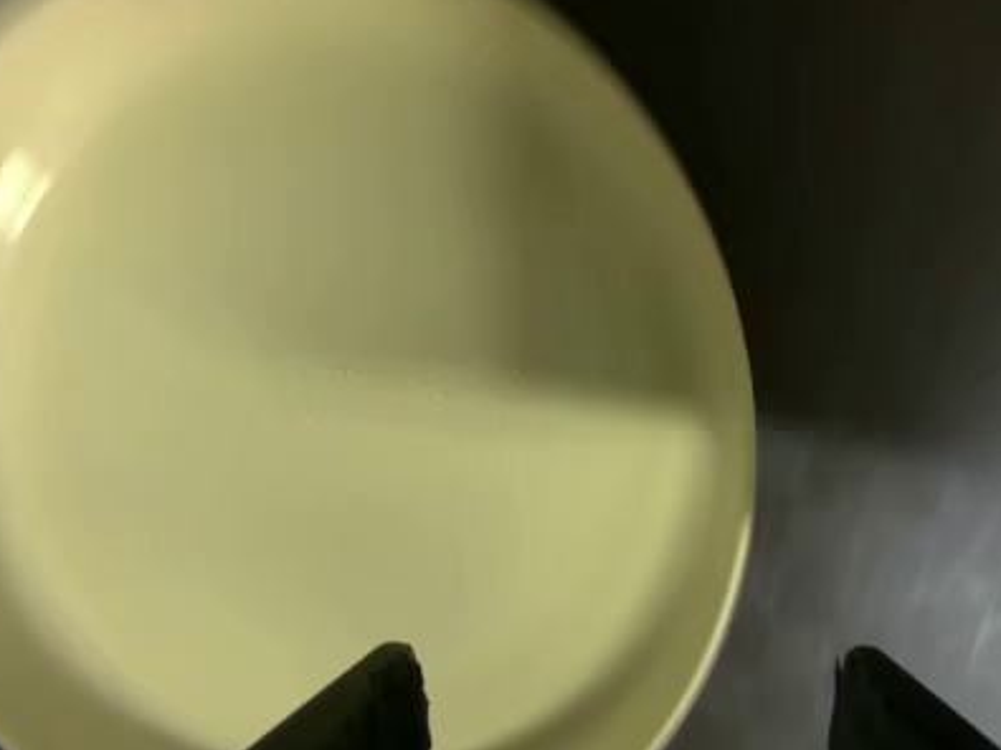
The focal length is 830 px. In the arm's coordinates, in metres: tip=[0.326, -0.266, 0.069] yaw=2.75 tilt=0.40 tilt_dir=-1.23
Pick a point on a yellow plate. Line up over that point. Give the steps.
Yellow plate: pixel (297, 386)
Going straight down, the gripper lands at: (710, 521)
Offset right in the image: about -0.095 m
Offset up in the image: about 0.021 m
Image right, in the arm's axes = (cos(yaw), sin(yaw)) = (cos(2.75), sin(2.75)) = (-0.924, 0.382)
Image up, in the arm's axes = (-sin(yaw), cos(yaw)) = (-0.382, -0.924)
Move = offset right * image right + offset up * image up = -0.095 * (-0.924, 0.382) + 0.021 * (-0.382, -0.924) = (0.080, -0.056) m
New position = tip + move = (0.326, -0.266) + (0.080, -0.056) = (0.406, -0.322) m
Distance to move = sqrt(0.080^2 + (-0.056)^2) = 0.098 m
Already lined up (within 0.02 m)? 0.098 >= 0.02, so no
